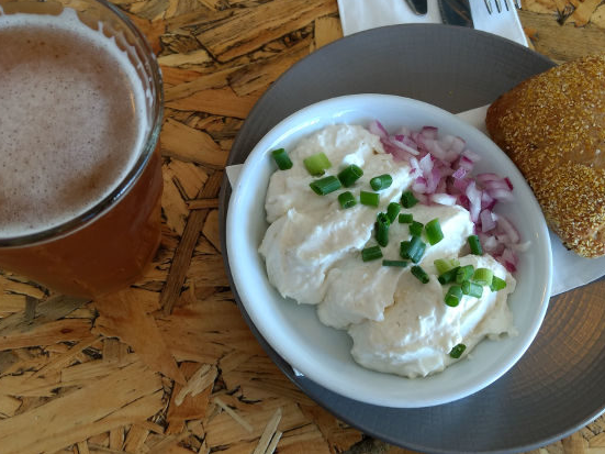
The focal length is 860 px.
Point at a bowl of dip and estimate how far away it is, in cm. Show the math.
Position in the image: (362, 279)
Edge pixels: (248, 158), (510, 367)
Apparent span = sqrt((510 - 248)^2 + (367 - 158)^2) = 335 px
Physical span ≈ 14.0 cm
Depth = focal length * physical span / apparent span = 860 * 14.0 / 335 = 35.9 cm
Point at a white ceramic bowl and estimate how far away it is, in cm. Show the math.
Position in the image: (334, 343)
Edge pixels: (237, 180), (525, 350)
Apparent span = sqrt((525 - 237)^2 + (350 - 180)^2) = 334 px
Physical span ≈ 14.2 cm
Depth = focal length * physical span / apparent span = 860 * 14.2 / 334 = 36.6 cm
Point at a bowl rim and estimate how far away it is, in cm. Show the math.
Position in the image: (271, 331)
Edge pixels: (262, 137), (491, 381)
Apparent span = sqrt((491 - 262)^2 + (381 - 137)^2) = 335 px
Physical span ≈ 14.1 cm
Depth = focal length * physical span / apparent span = 860 * 14.1 / 335 = 36.2 cm
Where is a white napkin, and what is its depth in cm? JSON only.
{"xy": [569, 259], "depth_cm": 39.6}
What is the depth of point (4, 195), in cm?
31.8
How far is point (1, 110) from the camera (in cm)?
32.7
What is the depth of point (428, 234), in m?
0.35
